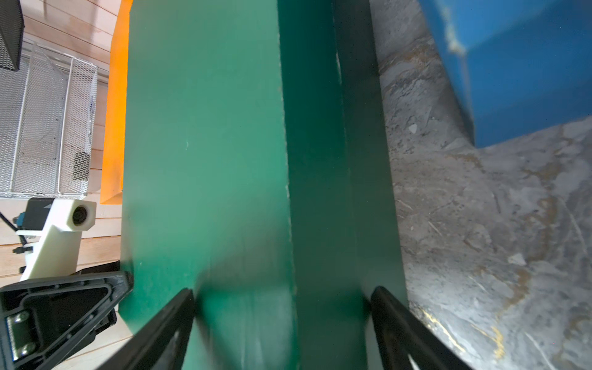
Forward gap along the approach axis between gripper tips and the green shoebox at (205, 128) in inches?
1.1
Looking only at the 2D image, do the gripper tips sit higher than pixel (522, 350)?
yes
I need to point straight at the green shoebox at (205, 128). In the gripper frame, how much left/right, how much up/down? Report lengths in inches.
1.4 to the left, then 2.6 up
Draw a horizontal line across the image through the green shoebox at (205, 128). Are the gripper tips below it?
yes
